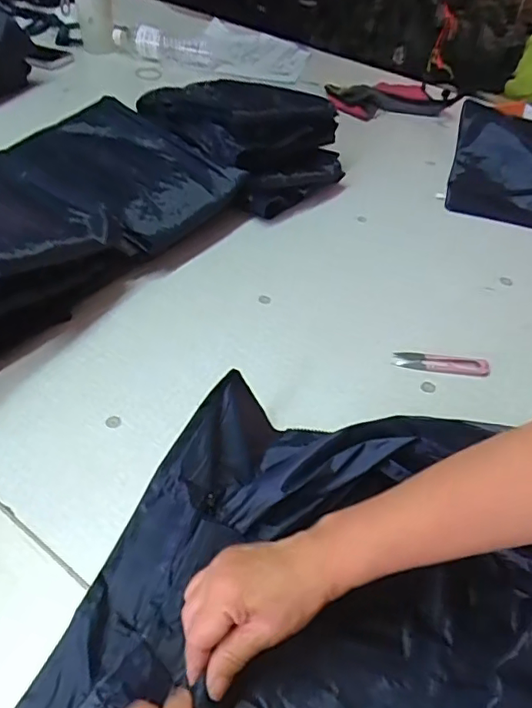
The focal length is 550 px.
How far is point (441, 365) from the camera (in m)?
0.60
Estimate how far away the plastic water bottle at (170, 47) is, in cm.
123.7
